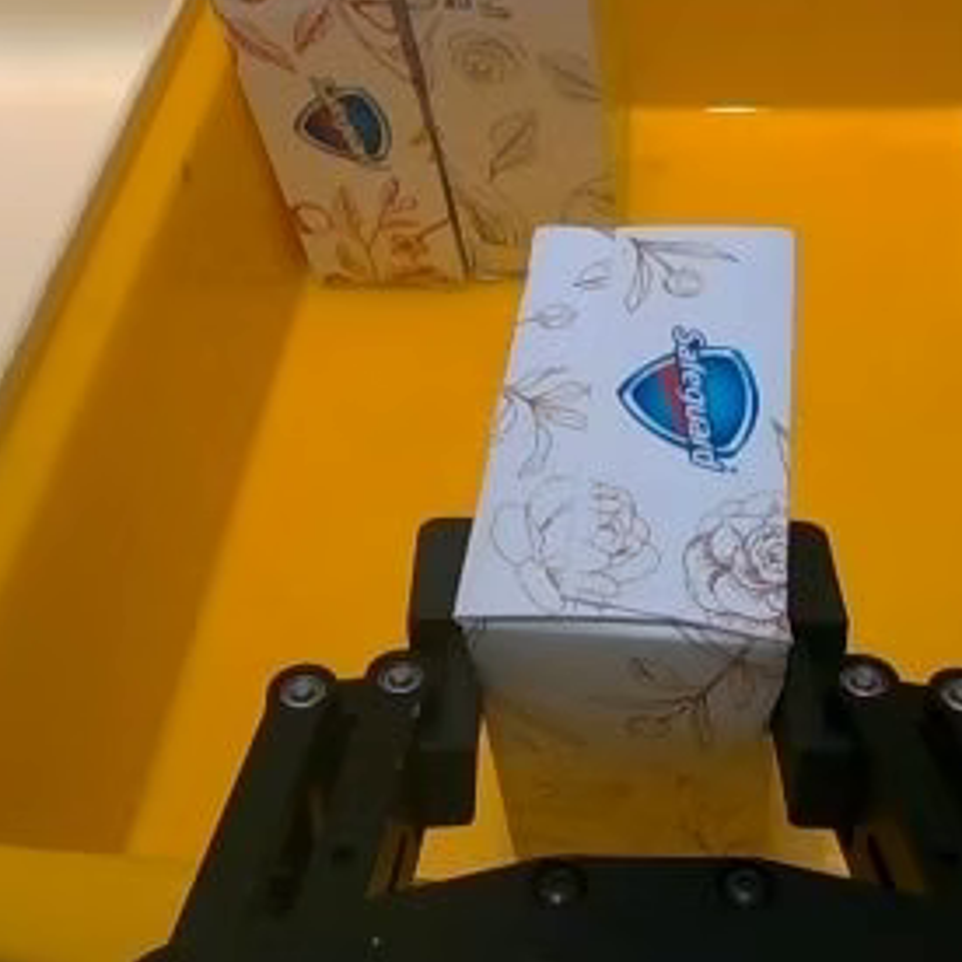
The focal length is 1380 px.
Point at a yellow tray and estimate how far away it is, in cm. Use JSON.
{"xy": [956, 334], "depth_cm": 29.4}
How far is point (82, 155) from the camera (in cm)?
36.9
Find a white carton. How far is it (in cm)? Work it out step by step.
Position in the image: (641, 453)
Opposite edges: (475, 537), (786, 543)
Size in pixels = √((786 − 475)² + (543 − 537)²) = 311 px
Actual size ≈ 3.4 cm
Depth = focal length × actual size / size in pixels = 1380 × 3.4 / 311 = 15.1 cm
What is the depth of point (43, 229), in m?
0.351
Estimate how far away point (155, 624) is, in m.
0.243
